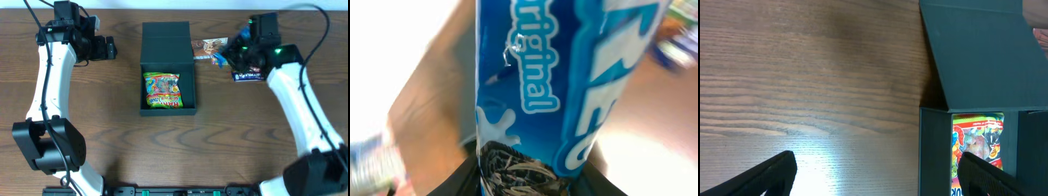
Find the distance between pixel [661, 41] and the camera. approx. 21 centimeters
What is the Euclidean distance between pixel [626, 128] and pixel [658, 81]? approx. 8 centimeters
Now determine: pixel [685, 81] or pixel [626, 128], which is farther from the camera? pixel [626, 128]
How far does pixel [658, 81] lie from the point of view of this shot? approx. 22 centimeters
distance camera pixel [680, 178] approx. 22 centimeters
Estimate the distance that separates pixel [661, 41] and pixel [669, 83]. approx. 5 centimeters
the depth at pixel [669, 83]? approx. 21 centimeters
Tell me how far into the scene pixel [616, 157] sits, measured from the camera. approx. 26 centimeters
